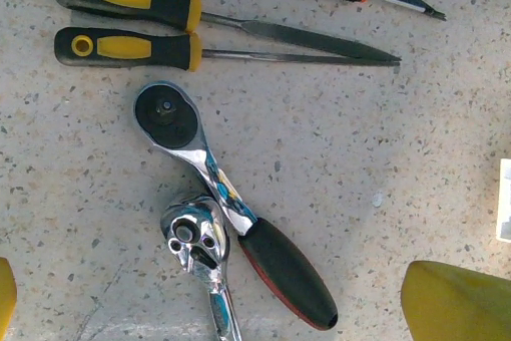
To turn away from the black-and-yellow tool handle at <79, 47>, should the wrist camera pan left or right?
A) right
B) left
A
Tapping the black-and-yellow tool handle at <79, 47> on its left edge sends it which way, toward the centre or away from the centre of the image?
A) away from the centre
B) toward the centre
B
